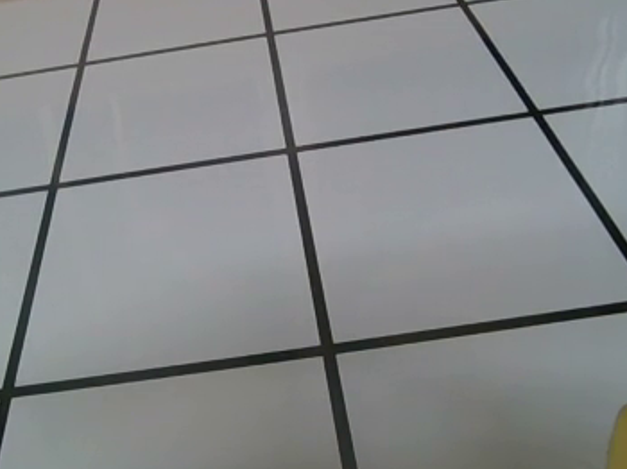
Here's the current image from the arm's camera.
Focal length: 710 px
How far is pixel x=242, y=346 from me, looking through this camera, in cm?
Roughly 22.0 centimetres from the viewpoint.
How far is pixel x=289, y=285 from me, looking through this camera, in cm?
Roughly 23.7 centimetres from the viewpoint.
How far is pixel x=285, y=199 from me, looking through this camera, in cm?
Roughly 26.7 centimetres from the viewpoint.
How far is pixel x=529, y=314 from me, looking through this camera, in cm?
Roughly 22.1 centimetres from the viewpoint.
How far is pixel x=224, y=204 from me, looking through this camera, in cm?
Roughly 26.8 centimetres from the viewpoint.
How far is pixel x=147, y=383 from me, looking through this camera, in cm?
Roughly 21.2 centimetres from the viewpoint.
